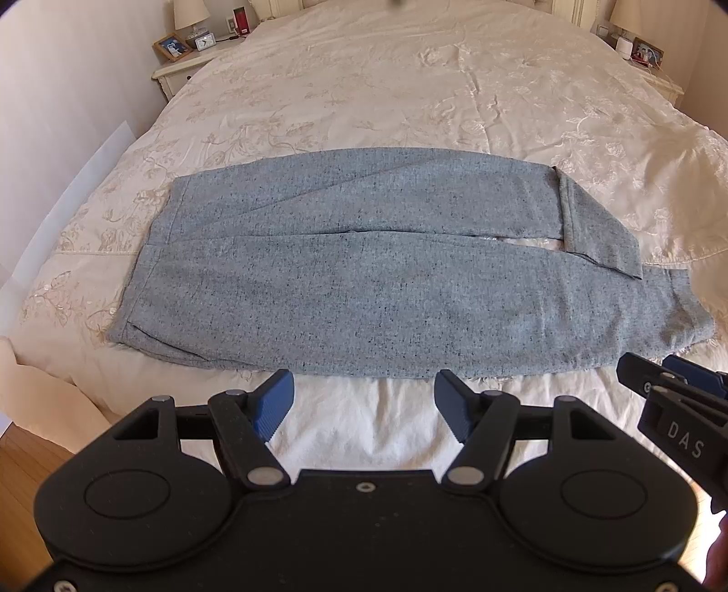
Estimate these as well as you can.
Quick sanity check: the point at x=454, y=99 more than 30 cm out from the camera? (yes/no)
Yes.
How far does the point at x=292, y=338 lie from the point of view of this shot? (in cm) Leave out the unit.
39.0
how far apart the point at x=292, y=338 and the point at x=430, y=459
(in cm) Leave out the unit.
20.8
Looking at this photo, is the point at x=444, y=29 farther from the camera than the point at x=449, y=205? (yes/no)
Yes.
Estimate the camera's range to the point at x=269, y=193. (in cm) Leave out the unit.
50.7
